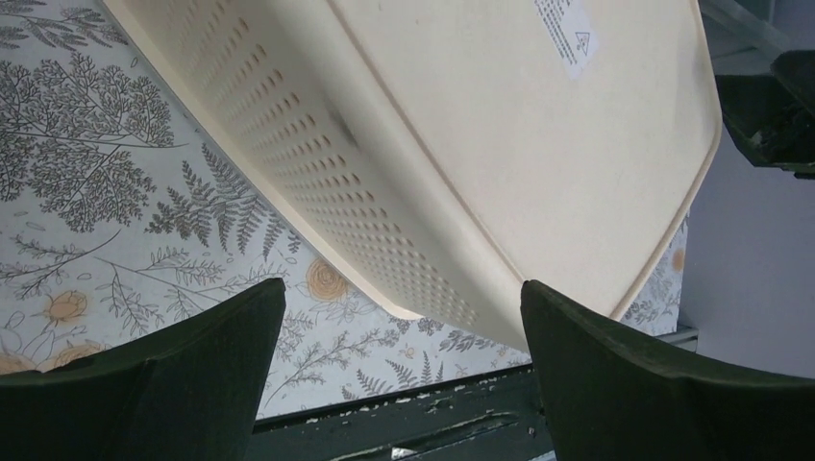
Is the closest approach of the TCP's axis to the white sticker within 0.04m? Answer: no
Estimate how much forward motion is left before the fingertips come level with the white sticker. Answer: 0.121m
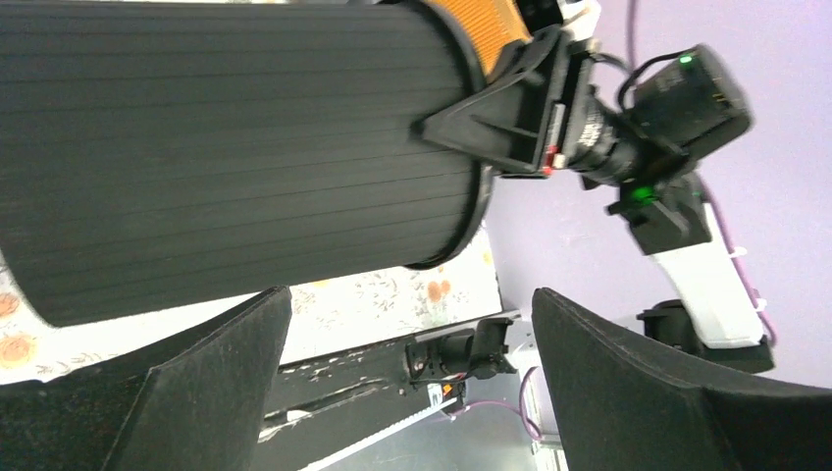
Is the closest approach of the TCP's axis to the black container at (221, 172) within 0.04m? Answer: no
Estimate how much forward motion is left before the fingertips come level with the black container. Answer: 0.087m
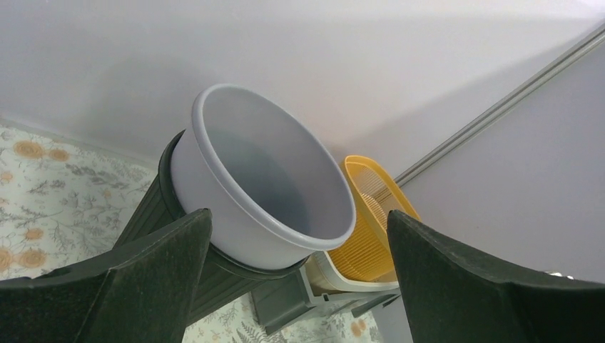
Estimate how much forward motion is left before the fingertips come level with the black container at (230, 278). Answer: 0.051m
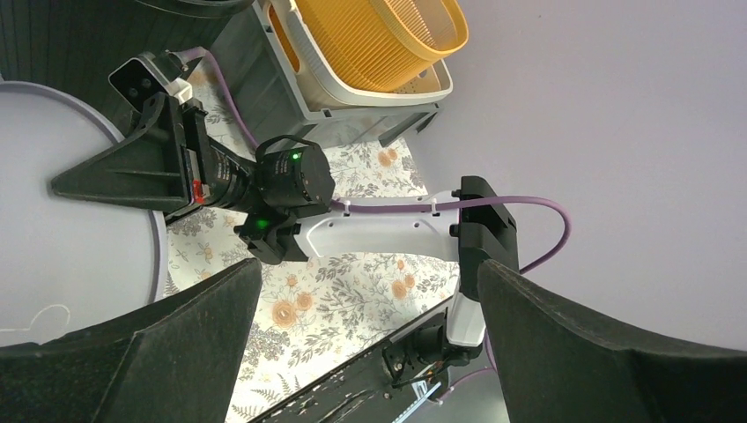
Estimate how much forward motion is left before the fingertips come level with the black container at (70, 39). Answer: 0.266m
